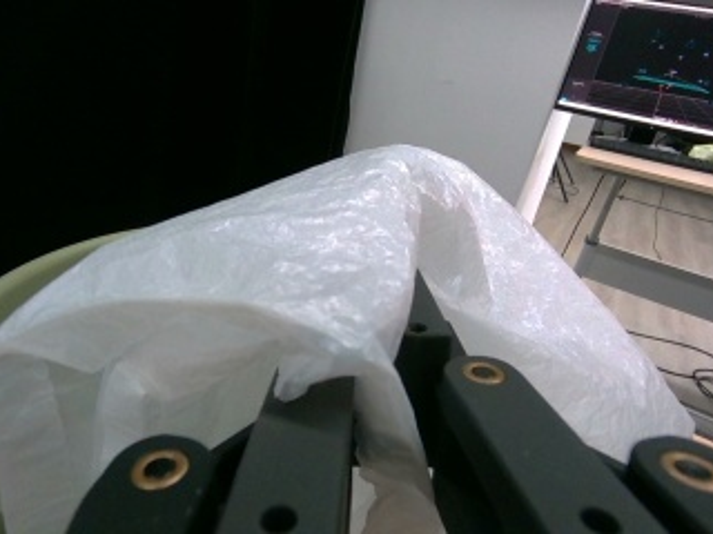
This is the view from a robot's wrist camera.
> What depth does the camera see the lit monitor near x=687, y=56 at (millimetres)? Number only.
1502
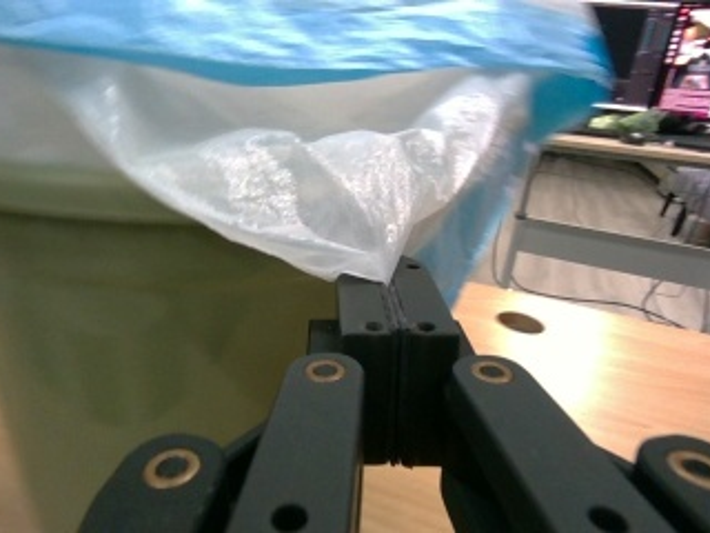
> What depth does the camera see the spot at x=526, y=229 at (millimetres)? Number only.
1898
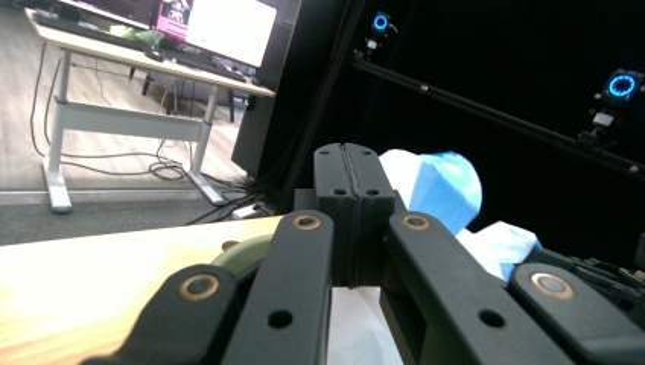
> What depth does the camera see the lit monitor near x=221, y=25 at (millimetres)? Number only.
1777
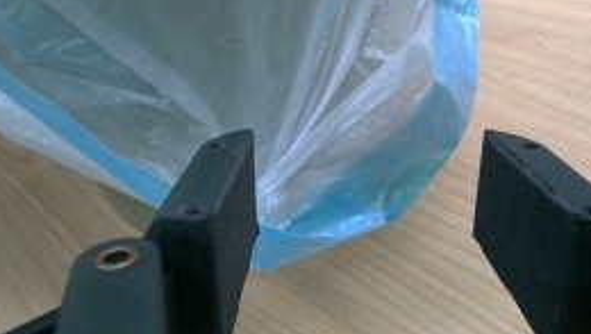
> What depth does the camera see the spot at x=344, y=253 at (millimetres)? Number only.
210
